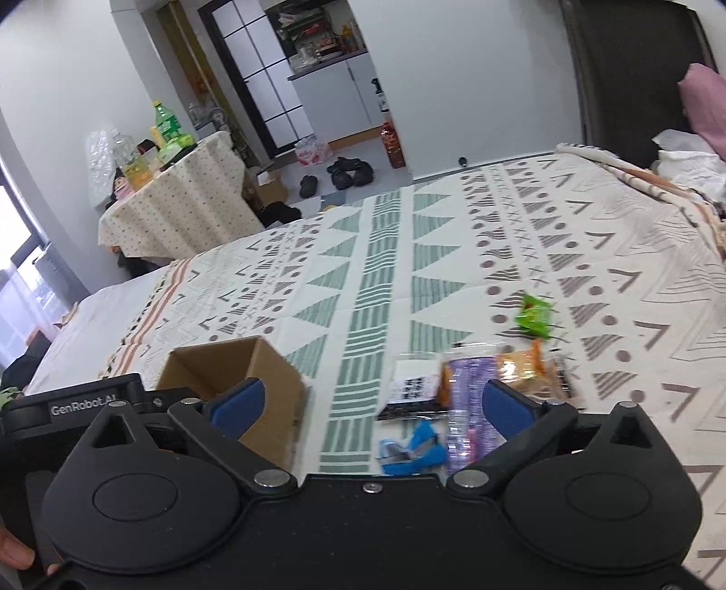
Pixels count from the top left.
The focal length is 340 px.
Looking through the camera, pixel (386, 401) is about 305 millimeters away.
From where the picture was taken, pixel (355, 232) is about 625 millimeters away.
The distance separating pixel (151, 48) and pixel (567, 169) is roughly 2226 millimeters.
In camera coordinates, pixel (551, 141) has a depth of 1366 millimeters.
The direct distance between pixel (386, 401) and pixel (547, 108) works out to 1595 millimeters.
